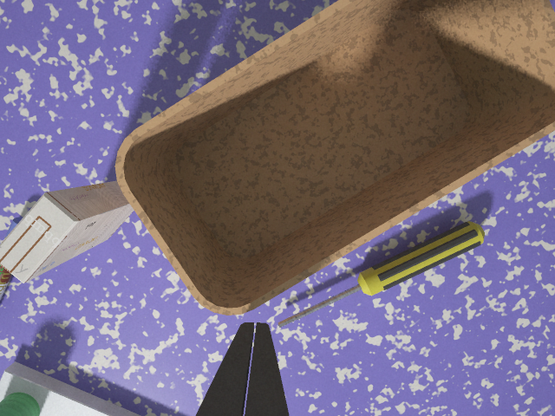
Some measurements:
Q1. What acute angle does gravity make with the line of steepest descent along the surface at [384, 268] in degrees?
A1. 37 deg

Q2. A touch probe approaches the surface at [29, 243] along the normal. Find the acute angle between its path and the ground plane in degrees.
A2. 90 deg

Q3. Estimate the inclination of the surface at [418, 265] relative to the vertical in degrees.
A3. 83 deg

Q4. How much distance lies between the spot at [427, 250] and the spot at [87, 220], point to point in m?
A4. 0.158 m

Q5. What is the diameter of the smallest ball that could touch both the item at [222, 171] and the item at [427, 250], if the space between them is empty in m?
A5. 0.034 m

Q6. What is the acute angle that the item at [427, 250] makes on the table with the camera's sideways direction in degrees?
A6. 26 deg

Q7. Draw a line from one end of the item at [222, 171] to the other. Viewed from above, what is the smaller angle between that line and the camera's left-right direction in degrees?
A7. 31 deg

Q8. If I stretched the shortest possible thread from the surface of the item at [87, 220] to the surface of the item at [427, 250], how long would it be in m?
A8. 0.097 m

